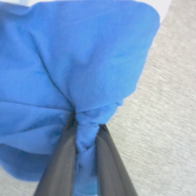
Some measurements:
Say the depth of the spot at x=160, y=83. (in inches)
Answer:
5 in
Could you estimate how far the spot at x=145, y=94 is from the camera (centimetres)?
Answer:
13 cm
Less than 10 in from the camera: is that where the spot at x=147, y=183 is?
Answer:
Yes
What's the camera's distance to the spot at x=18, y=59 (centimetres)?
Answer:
10 cm
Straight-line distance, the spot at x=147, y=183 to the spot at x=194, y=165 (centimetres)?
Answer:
5 cm
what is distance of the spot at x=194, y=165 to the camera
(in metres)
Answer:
0.15 m
